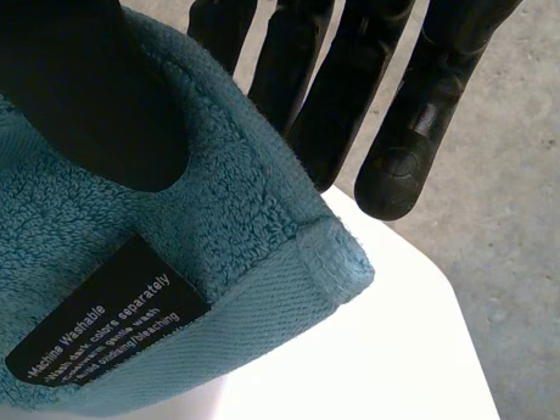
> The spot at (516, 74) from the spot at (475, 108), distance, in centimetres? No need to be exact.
6 centimetres
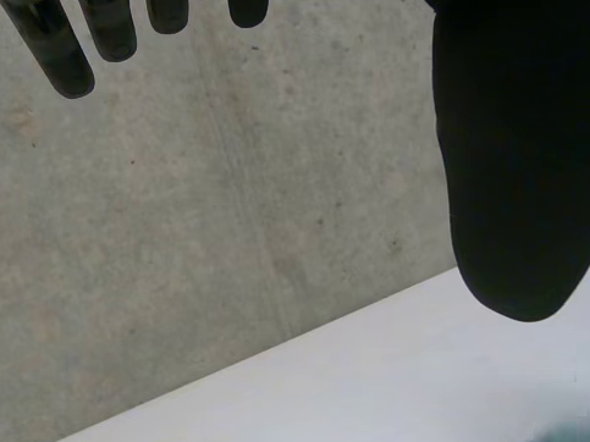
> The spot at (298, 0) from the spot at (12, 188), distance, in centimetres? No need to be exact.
48 centimetres
